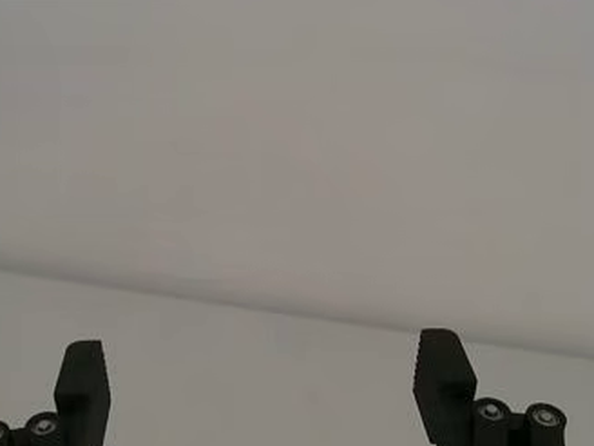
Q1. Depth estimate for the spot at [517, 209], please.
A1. 39.0cm

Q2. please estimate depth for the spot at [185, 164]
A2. 40.5cm

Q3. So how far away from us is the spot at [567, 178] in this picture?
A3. 37.9cm

